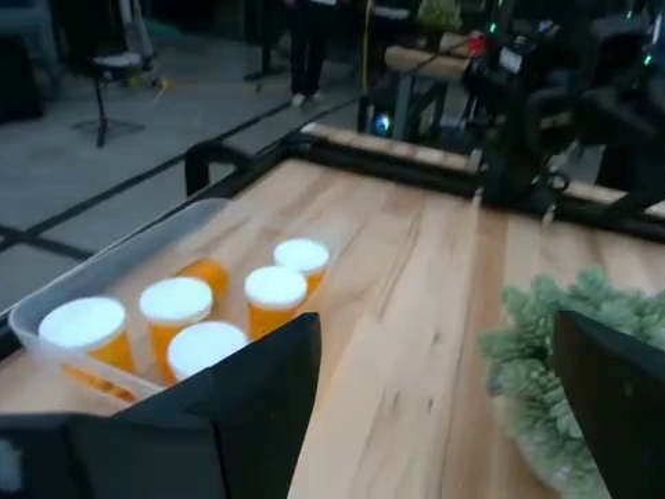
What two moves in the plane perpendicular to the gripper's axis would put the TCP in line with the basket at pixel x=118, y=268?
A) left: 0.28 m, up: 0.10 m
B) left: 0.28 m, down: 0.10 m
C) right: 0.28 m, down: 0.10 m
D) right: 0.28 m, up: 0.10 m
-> B
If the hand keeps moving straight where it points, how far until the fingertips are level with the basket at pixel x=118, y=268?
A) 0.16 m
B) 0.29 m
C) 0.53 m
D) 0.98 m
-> B
